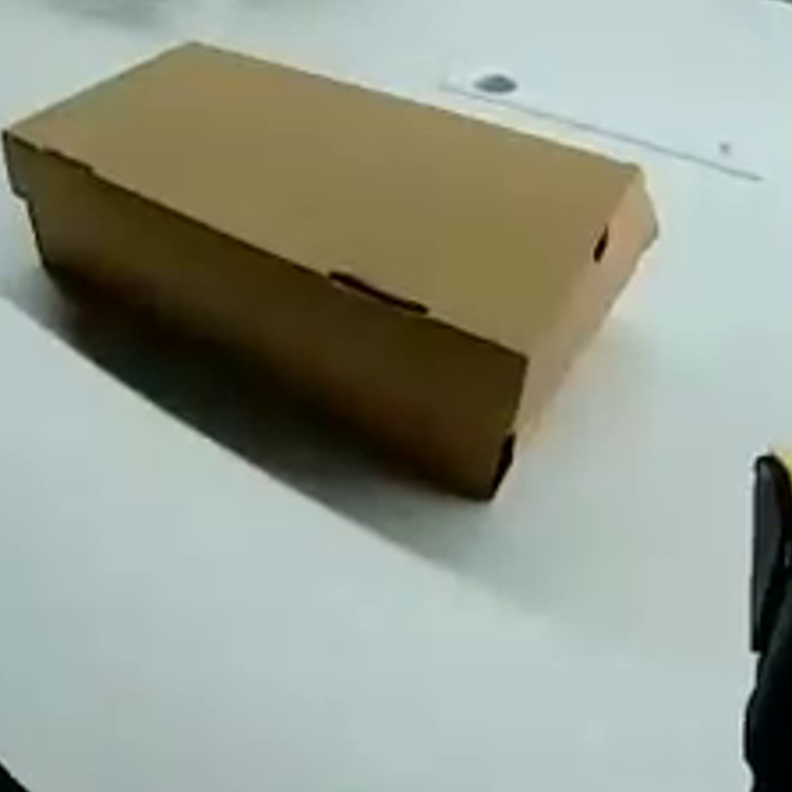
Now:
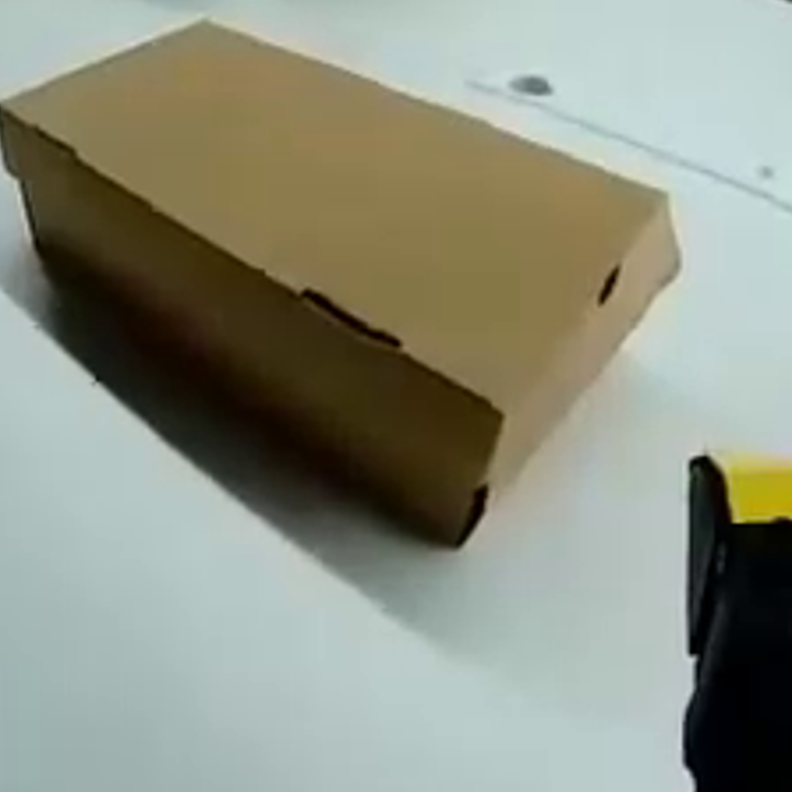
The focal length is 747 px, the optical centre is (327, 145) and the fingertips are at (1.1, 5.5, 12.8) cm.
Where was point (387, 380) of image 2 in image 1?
[413, 347]
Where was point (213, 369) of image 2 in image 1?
[240, 358]
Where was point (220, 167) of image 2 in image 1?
[235, 171]
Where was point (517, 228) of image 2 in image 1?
[514, 203]
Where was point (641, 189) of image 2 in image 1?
[616, 164]
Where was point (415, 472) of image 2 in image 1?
[443, 429]
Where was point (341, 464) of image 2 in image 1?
[370, 433]
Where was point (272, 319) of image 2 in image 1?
[298, 303]
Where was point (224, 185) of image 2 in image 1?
[241, 187]
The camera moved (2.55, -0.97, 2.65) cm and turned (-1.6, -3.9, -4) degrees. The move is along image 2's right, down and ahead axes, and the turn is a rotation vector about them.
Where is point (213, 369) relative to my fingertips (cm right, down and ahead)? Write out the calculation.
In image 1: (240, 358)
Lens distortion: small
Corrected for the turn = (240, 358) rotated by (1.6, 3.9, 4) degrees = (278, 330)
Shift in x = 278 - 213 = 65 px
Pixels from centre = 278 - 327 = -49 px
Depth = (focal length * move right - pixels from centre * move ahead) / shift = (747 * 2.55 - (-49) * 2.65) / 65 = (1904.85 - (-129.85)) / 65 = 2034.7 / 65 = 31.3 cm
Right of the camera: about -4.9 cm
Down from the camera: about 9.8 cm
From the fingertips = (right, down, depth) - fingertips = (-4.9, 9.8, 31.3) - (1.1, 5.5, 12.8) = (-6.0, 4.3, 18.5) cm
Between the fingers? no
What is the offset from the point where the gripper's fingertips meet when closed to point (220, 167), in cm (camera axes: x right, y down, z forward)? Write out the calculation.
In image 1: (235, 171)
Lens distortion: small
Corrected for the turn = (235, 171) rotated by (1.6, 3.9, 4) degrees = (285, 145)
Shift in x = 285 - 220 = 65 px
Pixels from centre = 285 - 327 = -42 px
Depth = (focal length * move right - pixels from centre * move ahead) / shift = (747 * 2.55 - (-42) * 2.65) / 65 = (1904.85 - (-111.3)) / 65 = 2016.15 / 65 = 31.0 cm
Right of the camera = (x - centre x) * depth / focal length = (220 - 327) * 31.0 / 747 = -4.4 cm
Down from the camera = (y - centre y) * depth / focal length = (167 - 145) * 31.0 / 747 = 0.9 cm
From the fingertips = (right, down, depth) - fingertips = (-4.4, 0.9, 31.0) - (1.1, 5.5, 12.8) = (-5.5, -4.6, 18.2) cm
Between the fingers? no
